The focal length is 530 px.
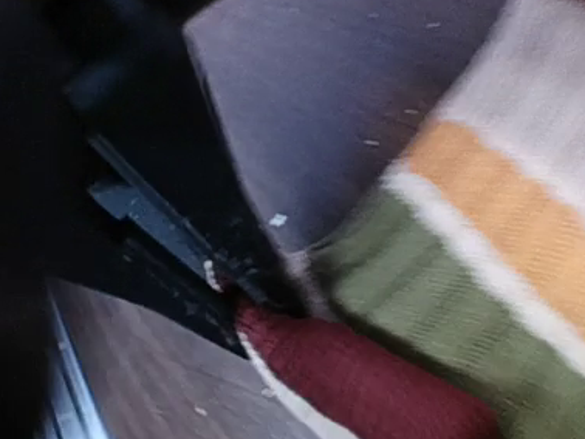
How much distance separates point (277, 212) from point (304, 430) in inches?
2.57

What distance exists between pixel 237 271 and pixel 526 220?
2.44 inches

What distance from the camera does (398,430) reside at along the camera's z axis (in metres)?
0.096

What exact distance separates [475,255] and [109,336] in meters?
0.171

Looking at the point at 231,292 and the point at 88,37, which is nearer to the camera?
the point at 88,37

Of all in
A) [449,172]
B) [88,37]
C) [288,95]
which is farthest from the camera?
[288,95]

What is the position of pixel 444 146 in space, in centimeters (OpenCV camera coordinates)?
(3.6, -1.7, 12.1)

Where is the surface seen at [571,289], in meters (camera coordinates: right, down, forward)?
(0.055, 0.014, 0.093)

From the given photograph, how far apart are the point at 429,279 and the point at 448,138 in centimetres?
3.4

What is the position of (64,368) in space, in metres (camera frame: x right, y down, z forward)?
(-0.120, 0.080, 0.252)

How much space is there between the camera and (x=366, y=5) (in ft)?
0.494

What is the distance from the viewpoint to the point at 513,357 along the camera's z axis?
97 mm

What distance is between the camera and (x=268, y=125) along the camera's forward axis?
17.1 centimetres

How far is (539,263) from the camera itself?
0.324ft

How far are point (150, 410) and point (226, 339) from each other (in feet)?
0.282

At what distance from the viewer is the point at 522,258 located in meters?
0.102

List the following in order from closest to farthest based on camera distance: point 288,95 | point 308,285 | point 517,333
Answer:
point 517,333
point 308,285
point 288,95

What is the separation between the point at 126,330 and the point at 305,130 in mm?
118

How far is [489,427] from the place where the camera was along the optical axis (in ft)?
0.296

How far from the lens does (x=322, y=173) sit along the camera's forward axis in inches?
5.95

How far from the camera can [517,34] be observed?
11.4cm

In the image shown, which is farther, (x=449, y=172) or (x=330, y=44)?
(x=330, y=44)
